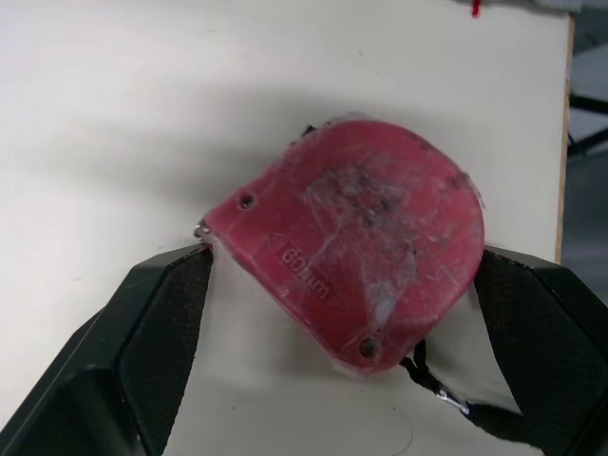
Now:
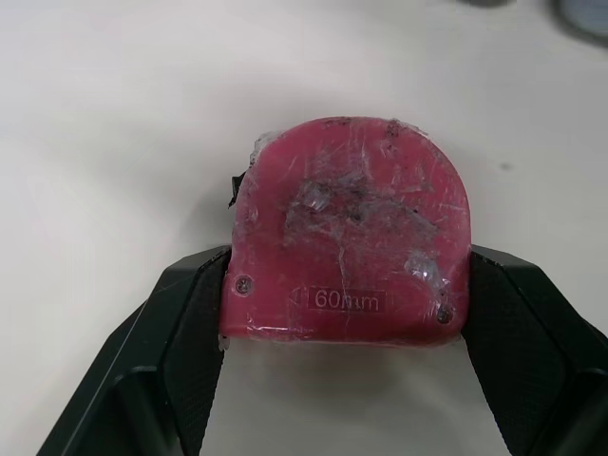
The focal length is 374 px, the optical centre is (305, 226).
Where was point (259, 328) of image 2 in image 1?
moved
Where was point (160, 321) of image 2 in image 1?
on the gripper
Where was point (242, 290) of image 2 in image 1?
moved
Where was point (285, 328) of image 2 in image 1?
moved
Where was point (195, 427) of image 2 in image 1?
on the gripper
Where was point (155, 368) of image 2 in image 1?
on the gripper
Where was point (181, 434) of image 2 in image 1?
on the gripper
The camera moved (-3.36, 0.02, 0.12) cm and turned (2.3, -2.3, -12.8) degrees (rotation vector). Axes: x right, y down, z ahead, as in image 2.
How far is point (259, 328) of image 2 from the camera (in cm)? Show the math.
Match in image 1: it moved, so can't triangulate
Depth by eye ≈ 8.0 cm
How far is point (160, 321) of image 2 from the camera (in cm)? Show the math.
Match in image 1: it moves with the camera, so can't triangulate
Depth by eye ≈ 6.4 cm
